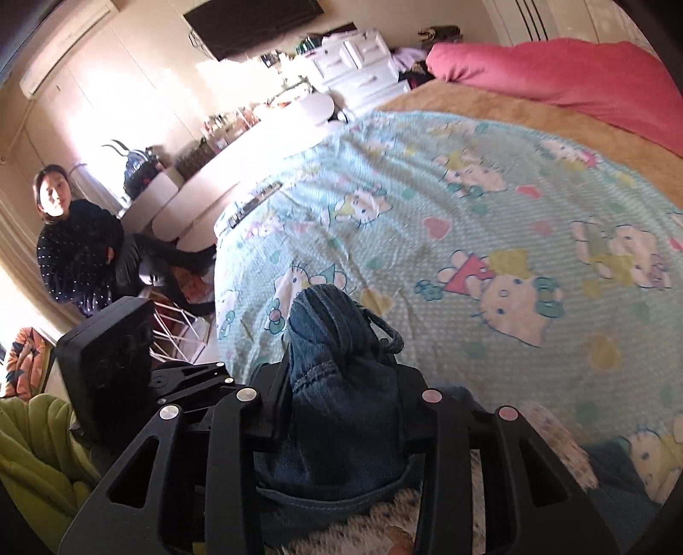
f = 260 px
**Question:** How far is the surface at x=434, y=327 from where the picture was taken?
**Answer:** 20.8 cm

**Question:** Now find how far the surface at x=383, y=245 is from the surface at x=153, y=141.
**Answer:** 168.2 cm

**Question:** Determine the distance from the surface at x=434, y=327 to the surface at x=137, y=294.
**Answer:** 115.4 cm

